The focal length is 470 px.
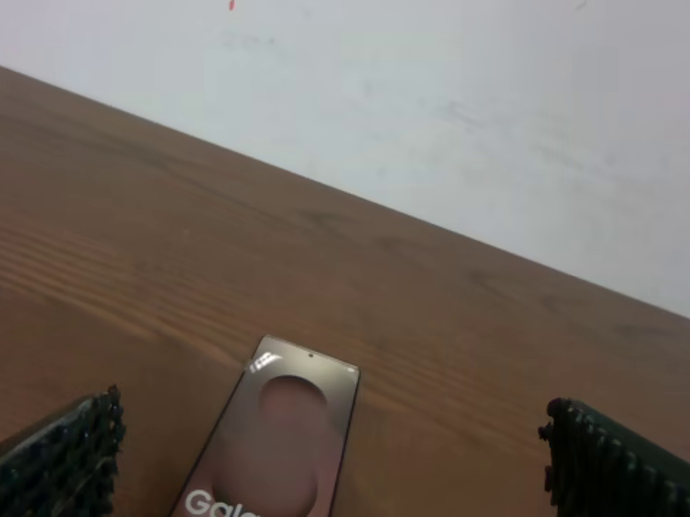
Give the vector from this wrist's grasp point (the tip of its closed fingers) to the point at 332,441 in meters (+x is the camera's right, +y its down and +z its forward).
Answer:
(-0.007, 0.082, 0.200)

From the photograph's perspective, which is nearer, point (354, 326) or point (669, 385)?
point (354, 326)

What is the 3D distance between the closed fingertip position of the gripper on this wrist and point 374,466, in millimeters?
218

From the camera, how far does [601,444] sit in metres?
0.077

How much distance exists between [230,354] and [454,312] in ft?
0.784

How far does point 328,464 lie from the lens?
0.280 meters

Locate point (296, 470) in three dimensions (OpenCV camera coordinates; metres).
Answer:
(-0.028, 0.123, 0.270)

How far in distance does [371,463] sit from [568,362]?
0.270 metres

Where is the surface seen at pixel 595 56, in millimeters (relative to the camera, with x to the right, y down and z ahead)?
(280, -225, 517)

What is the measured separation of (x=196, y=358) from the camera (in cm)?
31.2

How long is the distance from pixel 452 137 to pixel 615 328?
30.7 cm

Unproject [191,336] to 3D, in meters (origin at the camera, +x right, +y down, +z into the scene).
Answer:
(-0.107, 0.055, 0.326)

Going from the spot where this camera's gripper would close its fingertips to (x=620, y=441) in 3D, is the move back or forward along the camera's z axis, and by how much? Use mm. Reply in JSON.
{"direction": "back", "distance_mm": 22}

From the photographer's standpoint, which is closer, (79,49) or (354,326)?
(354,326)

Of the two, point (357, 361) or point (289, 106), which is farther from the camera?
point (289, 106)

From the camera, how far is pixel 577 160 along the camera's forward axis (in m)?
0.575

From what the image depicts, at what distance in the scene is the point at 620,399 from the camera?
439 millimetres

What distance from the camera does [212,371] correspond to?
0.307 m

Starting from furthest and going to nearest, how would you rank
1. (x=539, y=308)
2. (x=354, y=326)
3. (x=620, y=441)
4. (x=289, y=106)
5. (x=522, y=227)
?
1. (x=522, y=227)
2. (x=289, y=106)
3. (x=539, y=308)
4. (x=354, y=326)
5. (x=620, y=441)

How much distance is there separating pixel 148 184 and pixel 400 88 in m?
0.304

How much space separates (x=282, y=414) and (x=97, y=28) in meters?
0.518

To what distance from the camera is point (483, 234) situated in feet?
2.084

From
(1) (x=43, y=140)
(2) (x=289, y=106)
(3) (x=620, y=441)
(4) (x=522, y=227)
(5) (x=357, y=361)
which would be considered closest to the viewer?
(3) (x=620, y=441)

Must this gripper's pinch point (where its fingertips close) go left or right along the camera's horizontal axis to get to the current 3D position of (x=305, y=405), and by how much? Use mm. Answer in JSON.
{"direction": "left", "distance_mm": 26}

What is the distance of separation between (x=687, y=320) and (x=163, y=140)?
75.5 cm

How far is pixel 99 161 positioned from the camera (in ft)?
1.566

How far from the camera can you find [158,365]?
29.7cm
